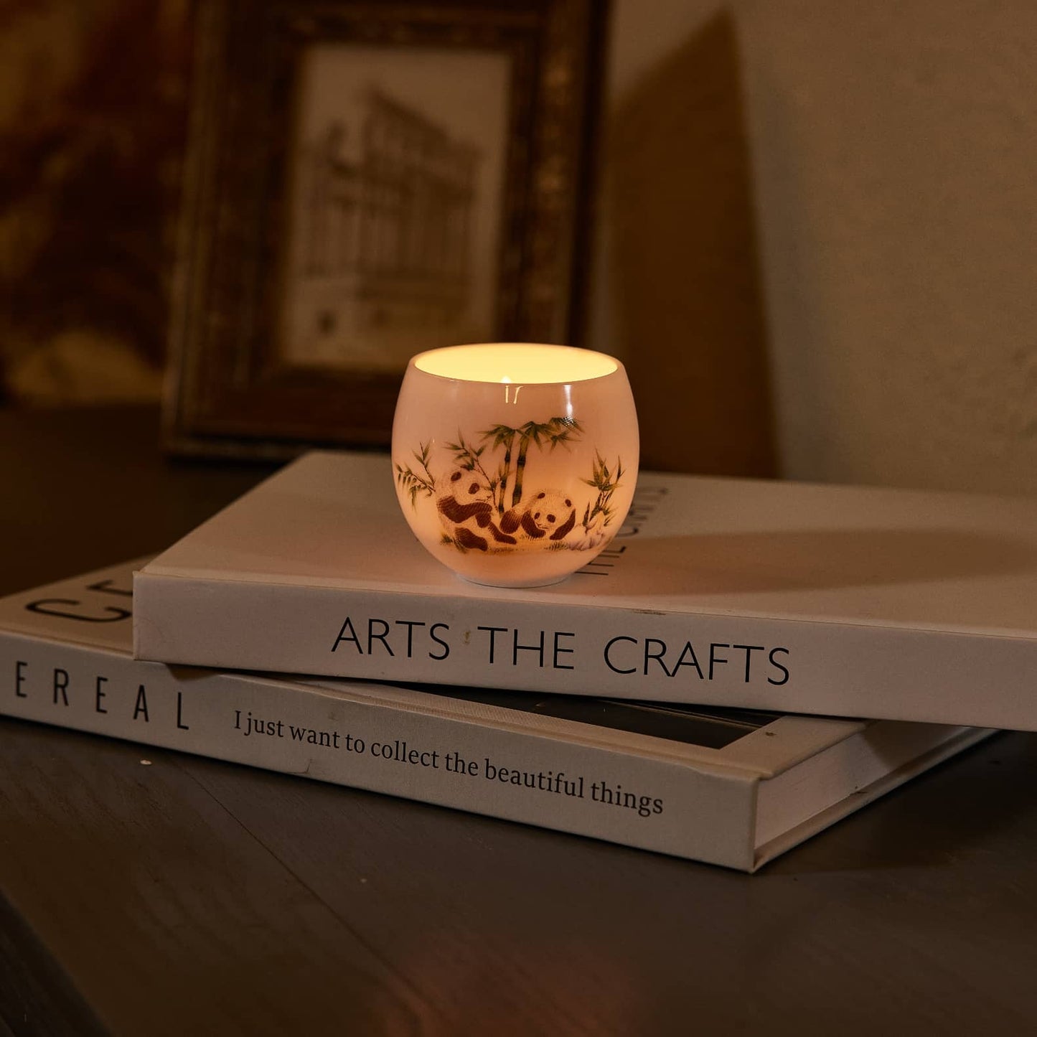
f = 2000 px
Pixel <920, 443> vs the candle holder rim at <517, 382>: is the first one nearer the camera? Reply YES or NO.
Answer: NO.
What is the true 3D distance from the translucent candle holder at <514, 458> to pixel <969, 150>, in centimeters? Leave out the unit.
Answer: 27.6
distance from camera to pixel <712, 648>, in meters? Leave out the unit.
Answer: 0.599
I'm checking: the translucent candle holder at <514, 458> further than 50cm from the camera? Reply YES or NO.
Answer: YES.
